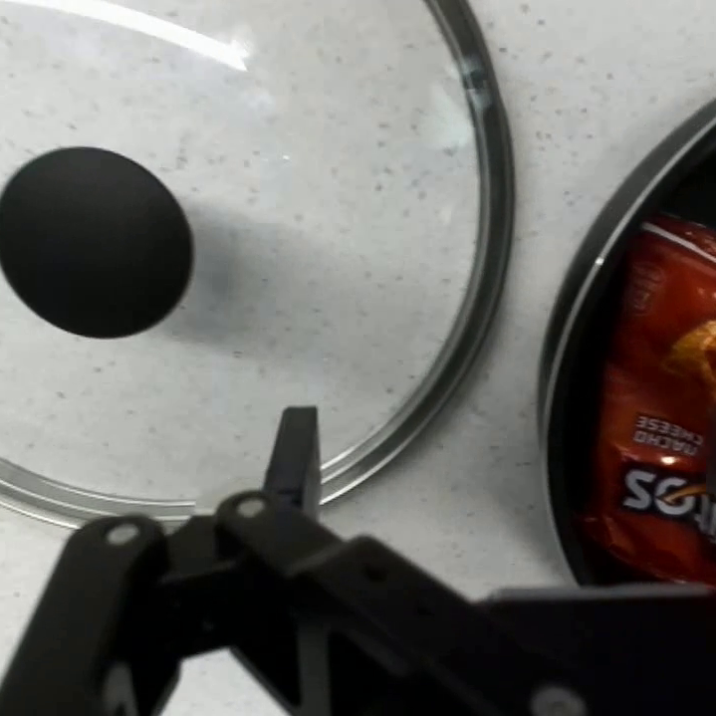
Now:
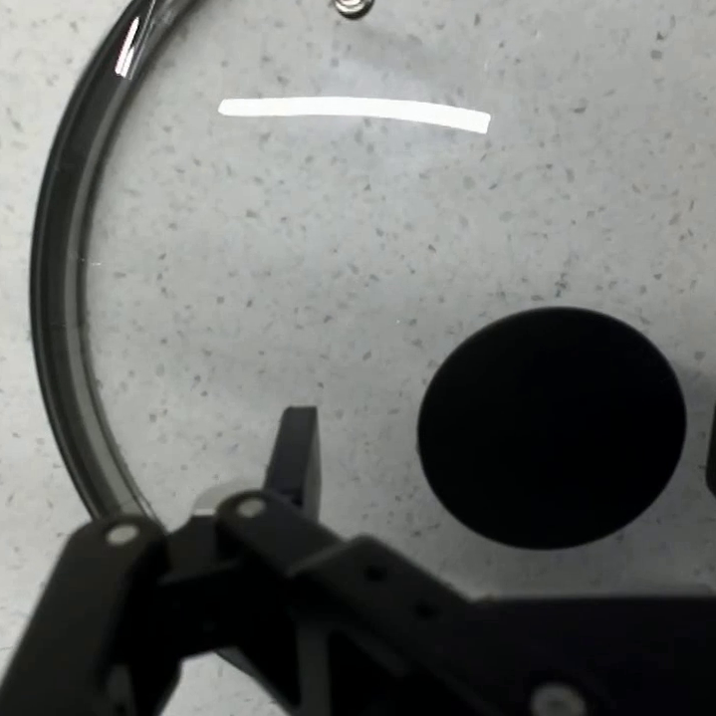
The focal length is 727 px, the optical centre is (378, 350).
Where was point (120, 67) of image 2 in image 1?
out of view
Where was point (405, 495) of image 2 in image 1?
[86, 339]
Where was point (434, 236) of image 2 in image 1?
[77, 118]
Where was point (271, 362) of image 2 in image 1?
out of view
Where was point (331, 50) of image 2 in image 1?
out of view
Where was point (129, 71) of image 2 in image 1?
out of view
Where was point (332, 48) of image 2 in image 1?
out of view
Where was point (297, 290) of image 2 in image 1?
out of view
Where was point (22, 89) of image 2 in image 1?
out of view
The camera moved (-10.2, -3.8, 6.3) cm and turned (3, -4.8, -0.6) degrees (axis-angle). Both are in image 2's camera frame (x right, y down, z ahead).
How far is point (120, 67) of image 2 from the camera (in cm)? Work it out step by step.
Same point in image 1: out of view, so can't triangulate
Depth by eye ≈ 19.8 cm
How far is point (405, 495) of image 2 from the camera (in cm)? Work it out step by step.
Same point in image 1: (86, 339)
Lens distortion: small
Without the rotation = (86, 339) rotated by (-3, 4.8, 0.6) degrees = (154, 374)
Parallax in x = 154 - 405 = -251 px
Pixels from centre = 154 - 378 = -224 px
Depth = (focal length · move right - pixels from centre · move ahead) / parallax = (727 · (-10.2) - (-224) · 6.3) / (-251) = (-7415.4 - (-1411.2)) / (-251) = -6004.2 / (-251) = 23.9 cm
